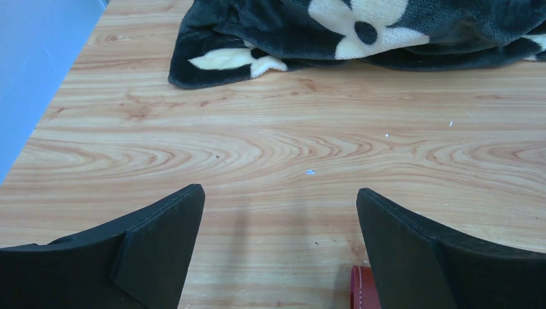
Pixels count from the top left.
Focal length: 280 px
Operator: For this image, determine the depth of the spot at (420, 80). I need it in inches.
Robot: About 11.5 inches
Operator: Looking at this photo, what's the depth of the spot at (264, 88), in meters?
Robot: About 0.299 meters
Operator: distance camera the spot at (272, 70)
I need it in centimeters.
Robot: About 31.2 centimeters
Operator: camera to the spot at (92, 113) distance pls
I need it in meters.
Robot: About 0.294 meters
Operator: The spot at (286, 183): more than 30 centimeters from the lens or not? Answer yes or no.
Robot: No
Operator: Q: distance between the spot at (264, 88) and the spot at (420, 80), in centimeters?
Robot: About 16.5 centimeters
